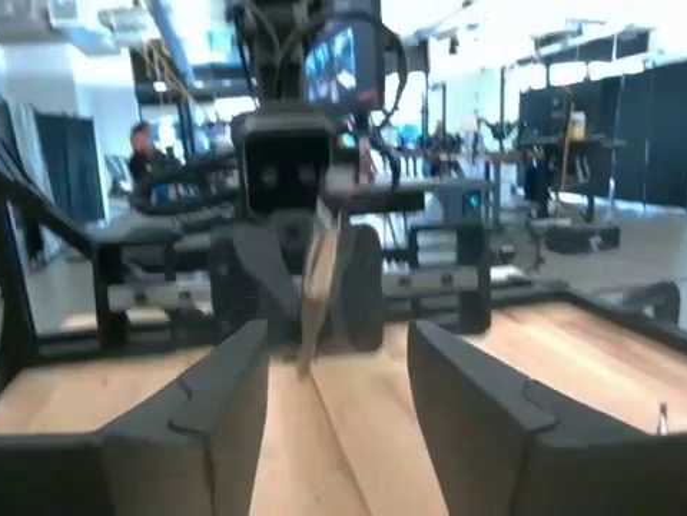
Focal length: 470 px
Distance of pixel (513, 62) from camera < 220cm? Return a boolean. false
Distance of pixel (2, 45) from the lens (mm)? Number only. 4104
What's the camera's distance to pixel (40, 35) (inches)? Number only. 165.6
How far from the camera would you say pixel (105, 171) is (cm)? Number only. 471.9
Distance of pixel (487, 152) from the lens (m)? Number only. 4.651
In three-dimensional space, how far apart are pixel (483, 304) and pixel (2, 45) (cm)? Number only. 550.2
